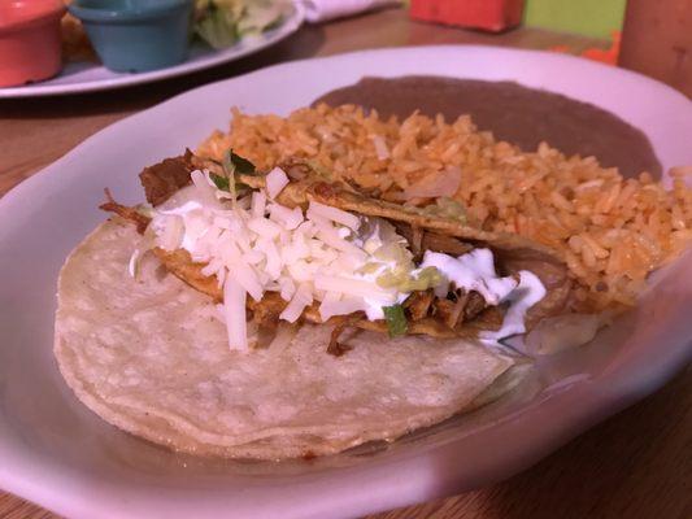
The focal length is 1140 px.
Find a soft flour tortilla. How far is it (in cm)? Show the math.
Pixel: (238, 391)
Opposite edges: (59, 328), (468, 406)
Size in the image = √((468 − 59)² + (406 − 328)²) = 416 px
Actual size ≈ 13.5 cm
Distance from the camera = focal length × actual size ÷ size in the image = 1140 × 13.5 ÷ 416 = 37.0 cm
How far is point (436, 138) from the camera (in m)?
0.482
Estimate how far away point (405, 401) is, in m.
0.359
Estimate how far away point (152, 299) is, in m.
0.408
